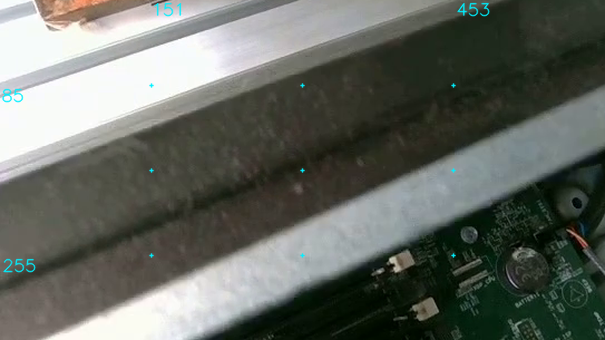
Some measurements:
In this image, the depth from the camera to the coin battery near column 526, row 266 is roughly 8 inches.
